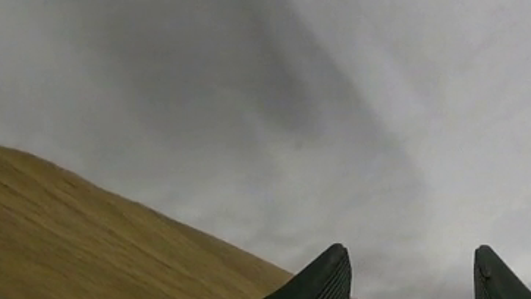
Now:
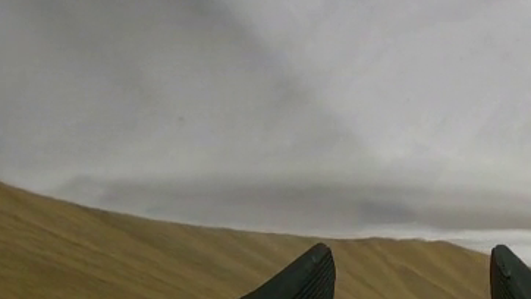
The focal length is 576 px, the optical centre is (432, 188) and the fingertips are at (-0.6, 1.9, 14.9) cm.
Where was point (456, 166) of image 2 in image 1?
out of view
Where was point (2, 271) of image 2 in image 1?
[84, 285]
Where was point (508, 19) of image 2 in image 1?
out of view
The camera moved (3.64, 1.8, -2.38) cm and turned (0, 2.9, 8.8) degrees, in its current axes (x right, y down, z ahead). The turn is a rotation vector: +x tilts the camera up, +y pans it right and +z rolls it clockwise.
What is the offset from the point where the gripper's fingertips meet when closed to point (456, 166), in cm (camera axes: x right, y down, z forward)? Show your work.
In image 1: out of view, so can't triangulate
Depth ≈ 26.1 cm
Right of the camera = (x - centre x) × depth / focal length = (456 - 432) × 26.1 / 576 = 1.1 cm
Down from the camera = (y - centre y) × depth / focal length = (166 - 188) × 26.1 / 576 = -1.0 cm
Offset = (right, down, depth) - fingertips = (1.1, -1.0, 26.1) - (-0.6, 1.9, 14.9) = (1.7, -2.9, 11.2) cm
Would closing now pinch that exact spot? no
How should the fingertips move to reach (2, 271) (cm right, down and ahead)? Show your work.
In image 1: (84, 285)
Lens distortion: small
Without the rotation = (84, 285) rotated by (0, -2.9, -8.8) degrees = (63, 344)
Parallax in y = 344 - 271 = 73 px
Pixels from centre = 344 - 188 = 156 px
Depth = (focal length × move down - pixels from centre × move ahead) / parallax = (576 × 1.8 - 156 × (-2.38)) / 73 = (1036.8 - (-371.28)) / 73 = 1408.08 / 73 = 19.3 cm
Right of the camera ≈ -14.6 cm
Down from the camera ≈ 2.8 cm
Offset = (right, down, depth) - fingertips = (-14.6, 2.8, 19.3) - (-0.6, 1.9, 14.9) = (-14.0, 0.9, 4.4) cm
Would closing now pinch that exact spot? no
